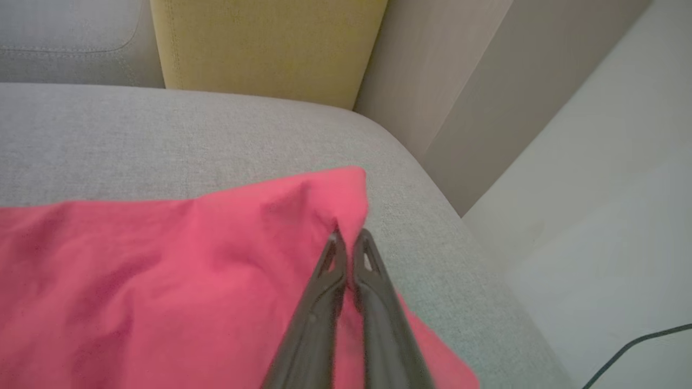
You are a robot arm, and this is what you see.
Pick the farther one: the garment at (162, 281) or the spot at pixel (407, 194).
the spot at pixel (407, 194)

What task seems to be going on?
Picking up or folding fabric

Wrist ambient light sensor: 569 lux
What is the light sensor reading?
569 lux

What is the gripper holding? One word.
Cloth

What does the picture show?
A gripper pinches a bright pinkish-red cloth over a grey upholstered seat, with a yellow cushion or backrest behind it.

